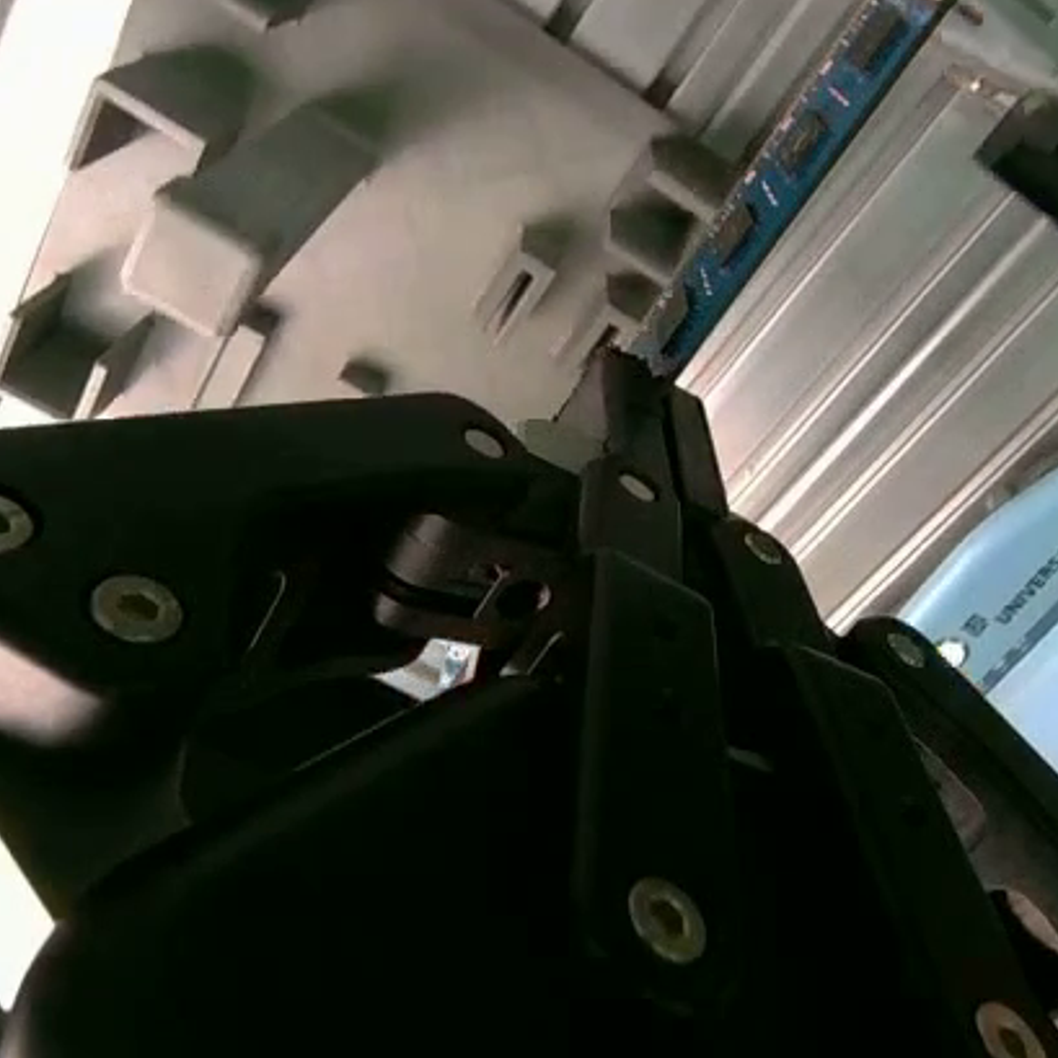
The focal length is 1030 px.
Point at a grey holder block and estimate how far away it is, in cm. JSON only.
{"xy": [187, 94], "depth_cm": 33.4}
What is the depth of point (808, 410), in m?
0.409
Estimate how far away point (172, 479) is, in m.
0.087
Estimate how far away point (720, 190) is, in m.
0.337
